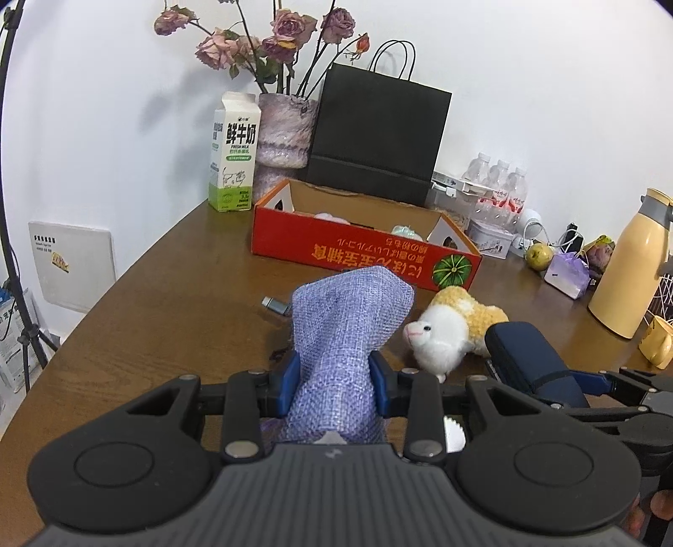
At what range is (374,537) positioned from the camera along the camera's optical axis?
0.036 m

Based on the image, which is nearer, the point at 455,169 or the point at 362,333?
the point at 362,333

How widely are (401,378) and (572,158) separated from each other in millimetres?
953

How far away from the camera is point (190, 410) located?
0.247 ft

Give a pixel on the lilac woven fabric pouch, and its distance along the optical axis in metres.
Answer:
[348, 336], 0.139 metres

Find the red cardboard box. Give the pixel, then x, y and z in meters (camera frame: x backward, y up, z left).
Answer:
(361, 252), at (-0.414, 0.038, -0.035)

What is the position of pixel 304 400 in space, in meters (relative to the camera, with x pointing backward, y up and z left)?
(-0.107, -0.043, 0.011)

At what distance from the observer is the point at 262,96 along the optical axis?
520 millimetres

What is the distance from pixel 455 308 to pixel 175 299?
0.290m

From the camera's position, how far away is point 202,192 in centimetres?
70.5

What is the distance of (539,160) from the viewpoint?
0.678m

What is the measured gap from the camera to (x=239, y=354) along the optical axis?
0.256m

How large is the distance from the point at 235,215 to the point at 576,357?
2.040 ft

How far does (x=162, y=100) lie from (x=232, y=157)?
0.319 meters

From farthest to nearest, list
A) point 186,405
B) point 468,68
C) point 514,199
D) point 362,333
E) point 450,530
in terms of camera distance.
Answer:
point 514,199 > point 468,68 > point 362,333 > point 186,405 > point 450,530

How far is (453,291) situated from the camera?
31.6cm

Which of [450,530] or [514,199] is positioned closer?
[450,530]

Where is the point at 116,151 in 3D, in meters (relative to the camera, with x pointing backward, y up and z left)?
(-0.627, 0.343, 0.576)

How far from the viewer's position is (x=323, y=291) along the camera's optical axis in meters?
0.185
